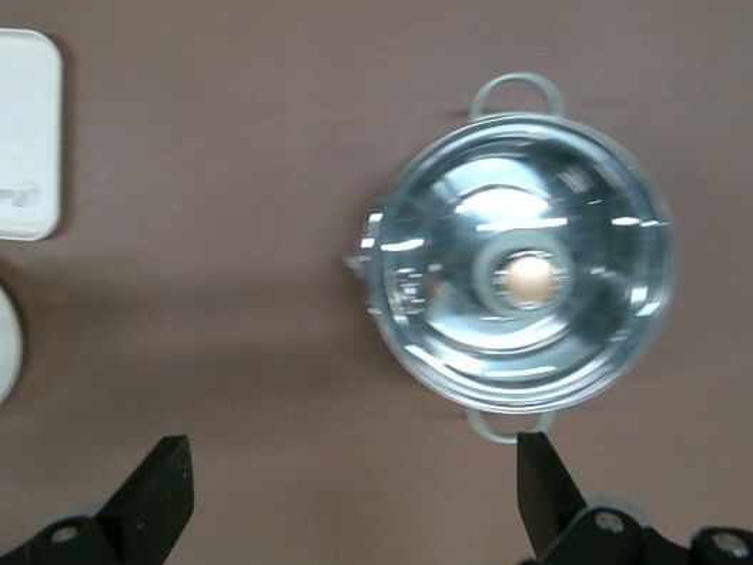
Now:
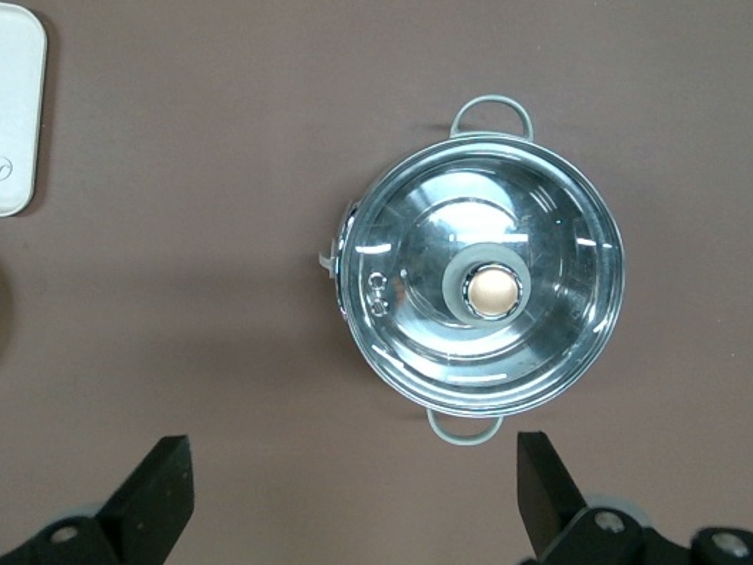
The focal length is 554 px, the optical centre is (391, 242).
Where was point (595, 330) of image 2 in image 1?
[639, 314]
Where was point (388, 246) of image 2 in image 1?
[418, 241]
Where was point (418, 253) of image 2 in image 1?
[449, 246]
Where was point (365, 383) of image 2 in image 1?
[404, 385]
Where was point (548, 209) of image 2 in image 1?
[582, 189]
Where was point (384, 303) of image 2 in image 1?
[418, 300]
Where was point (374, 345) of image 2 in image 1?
[407, 345]
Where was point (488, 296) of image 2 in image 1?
[522, 284]
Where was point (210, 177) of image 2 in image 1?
[231, 185]
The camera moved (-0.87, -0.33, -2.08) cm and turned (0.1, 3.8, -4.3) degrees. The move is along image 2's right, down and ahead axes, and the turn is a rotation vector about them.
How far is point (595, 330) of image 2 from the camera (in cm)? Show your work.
Match in image 1: (639, 314)
Lens distortion: small
Without the rotation = (639, 314) rotated by (-0.1, -3.8, 4.3) degrees = (590, 330)
Disparity in x = 590 − 595 = -5 px, too small to triangulate
Depth by eye ≈ 49.8 cm
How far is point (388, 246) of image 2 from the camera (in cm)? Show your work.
Match in image 1: (418, 241)
Lens distortion: small
Without the rotation = (418, 241) rotated by (-0.1, -3.8, 4.3) degrees = (381, 243)
Disparity in x = 381 − 388 = -7 px, too small to triangulate
Depth by eye ≈ 56.6 cm
